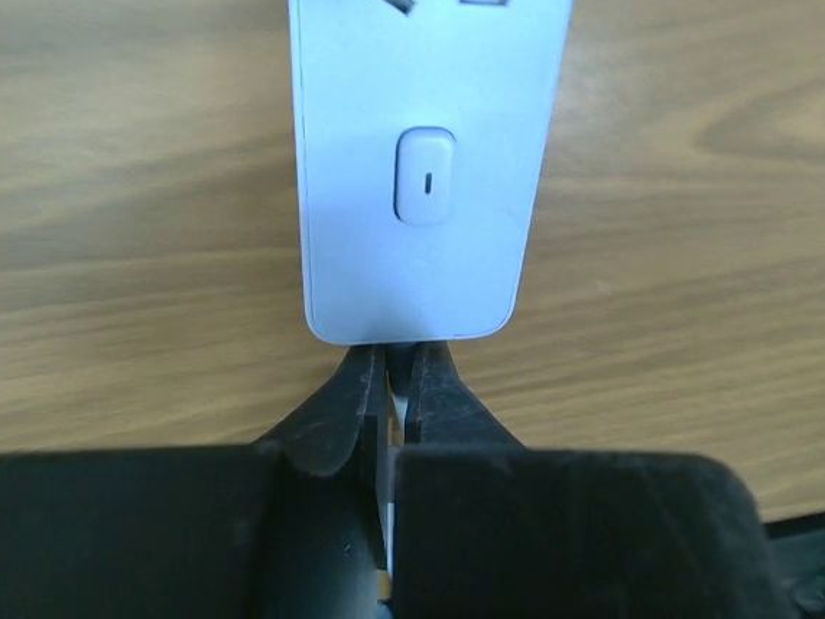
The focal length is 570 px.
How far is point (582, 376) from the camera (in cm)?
17.8
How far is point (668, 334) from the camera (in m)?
0.173
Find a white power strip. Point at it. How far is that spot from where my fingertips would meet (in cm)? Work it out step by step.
Where the fingertips would meet: pixel (405, 341), depth ≈ 14.9 cm
White power strip: pixel (431, 29), depth ≈ 8.6 cm
Ahead = object depth − fingertip depth = 8.6 − 14.9 = -6.3 cm
Right of the fingertips ≈ 0.6 cm
Down from the fingertips ≈ -5.4 cm
Distance = √(ahead² + right² + down²) = √((-6.3)² + 0.6² + (-5.4)²) = 8.3 cm
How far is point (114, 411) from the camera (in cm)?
15.7
